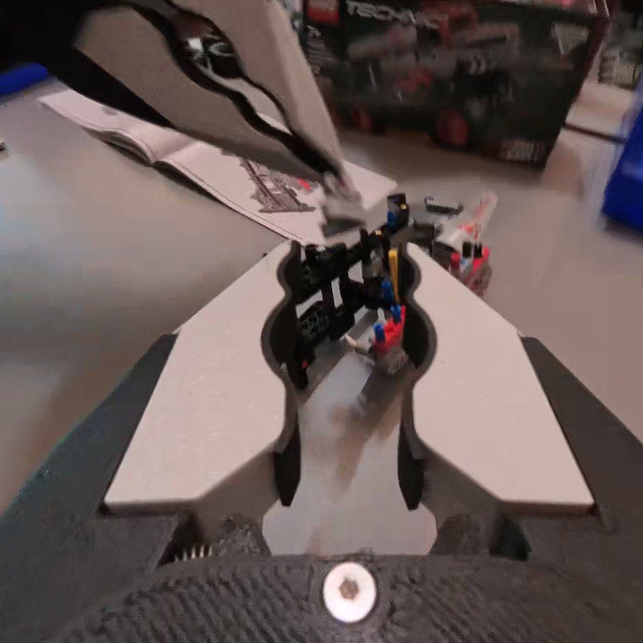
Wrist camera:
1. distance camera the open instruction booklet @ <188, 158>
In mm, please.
Depth: 402 millimeters.
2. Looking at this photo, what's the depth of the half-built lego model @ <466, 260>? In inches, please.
I'd say 9.4 inches.
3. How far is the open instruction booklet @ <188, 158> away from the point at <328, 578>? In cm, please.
roughly 41.1 centimeters
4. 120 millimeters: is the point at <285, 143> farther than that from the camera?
yes
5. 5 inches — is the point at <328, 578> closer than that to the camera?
yes
